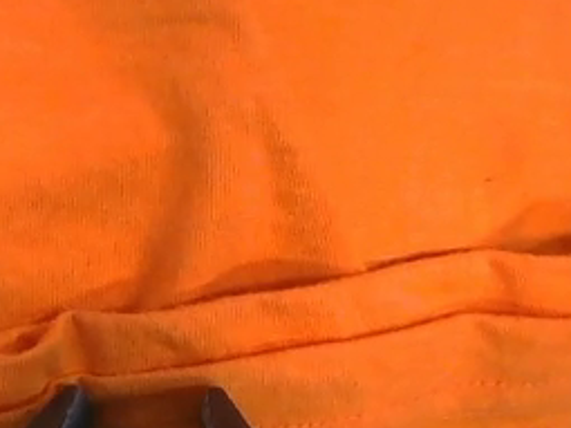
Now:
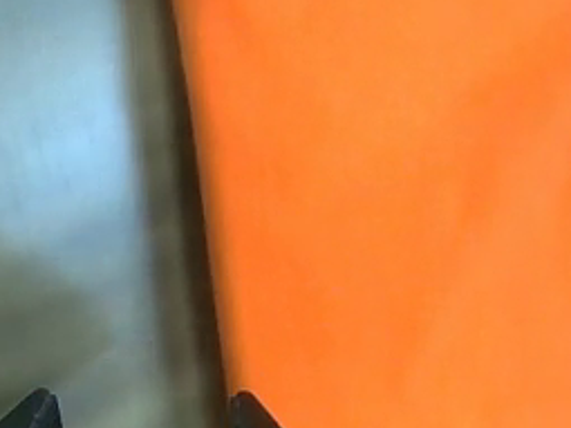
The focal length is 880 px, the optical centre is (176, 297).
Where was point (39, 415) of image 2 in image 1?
on the gripper
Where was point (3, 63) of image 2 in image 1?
out of view
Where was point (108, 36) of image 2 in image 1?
out of view
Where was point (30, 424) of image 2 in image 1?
on the gripper
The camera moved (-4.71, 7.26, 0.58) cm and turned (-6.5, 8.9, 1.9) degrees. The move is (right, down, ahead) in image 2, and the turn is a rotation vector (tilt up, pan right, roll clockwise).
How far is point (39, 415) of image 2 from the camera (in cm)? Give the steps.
Match in image 1: it moves with the camera, so can't triangulate
Estimated depth ≈ 12.9 cm
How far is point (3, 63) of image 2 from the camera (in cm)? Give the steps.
Match in image 1: out of view, so can't triangulate
Estimated depth ≈ 14.1 cm
